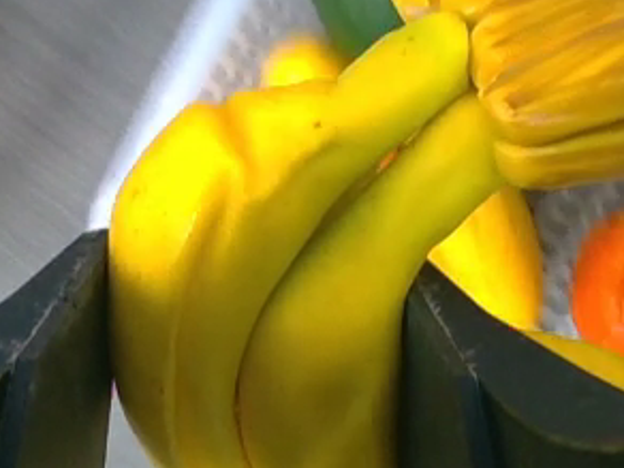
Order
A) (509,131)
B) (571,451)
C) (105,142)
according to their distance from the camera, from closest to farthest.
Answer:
(571,451)
(509,131)
(105,142)

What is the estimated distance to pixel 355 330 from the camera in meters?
0.115

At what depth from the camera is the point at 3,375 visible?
84 millimetres

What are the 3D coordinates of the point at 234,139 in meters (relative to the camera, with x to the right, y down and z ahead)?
(-0.011, -0.013, 0.112)

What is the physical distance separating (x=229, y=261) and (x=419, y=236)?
26 mm

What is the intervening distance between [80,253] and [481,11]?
6.9 centimetres

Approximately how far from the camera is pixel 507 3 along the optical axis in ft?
0.373

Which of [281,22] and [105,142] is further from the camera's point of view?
[105,142]

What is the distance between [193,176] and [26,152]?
1.177ft

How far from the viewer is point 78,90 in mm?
433

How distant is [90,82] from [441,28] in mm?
347

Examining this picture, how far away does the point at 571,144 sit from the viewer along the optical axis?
4.36 inches

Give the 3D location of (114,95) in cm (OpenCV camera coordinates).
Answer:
(-10.3, -7.2, 42.8)

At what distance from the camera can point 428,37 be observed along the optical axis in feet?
0.379

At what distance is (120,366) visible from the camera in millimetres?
121

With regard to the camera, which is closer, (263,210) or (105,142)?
(263,210)

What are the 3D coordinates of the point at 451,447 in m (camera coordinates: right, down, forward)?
(0.015, 0.023, 0.092)

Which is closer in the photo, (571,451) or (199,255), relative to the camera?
(571,451)

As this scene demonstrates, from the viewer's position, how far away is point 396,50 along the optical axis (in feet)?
0.379

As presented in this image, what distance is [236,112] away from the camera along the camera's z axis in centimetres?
11.6

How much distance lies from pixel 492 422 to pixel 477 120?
0.048 m

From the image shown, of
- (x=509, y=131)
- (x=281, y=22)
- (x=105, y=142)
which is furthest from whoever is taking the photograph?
(x=105, y=142)
